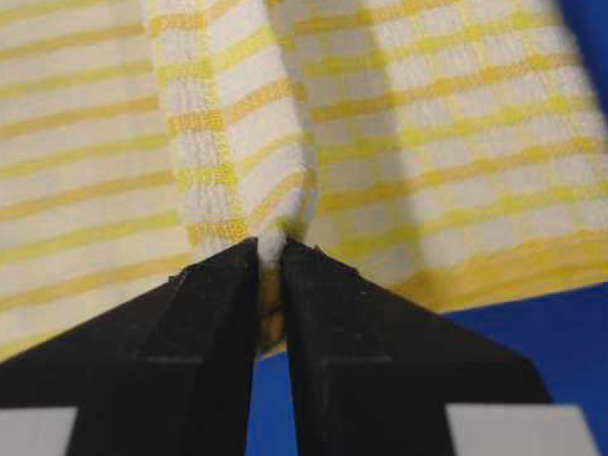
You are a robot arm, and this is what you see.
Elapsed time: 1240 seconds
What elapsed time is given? 1240 seconds
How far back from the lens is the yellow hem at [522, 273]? 208 mm
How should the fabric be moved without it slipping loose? Keep the fold pinched and lift slowly.
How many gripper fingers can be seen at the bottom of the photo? Two
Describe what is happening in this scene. A dark gripper is pinching a white cloth with yellow and orange stripes, bunching part of it into a fold. The rest of the cloth lies spread out on a blue surface.
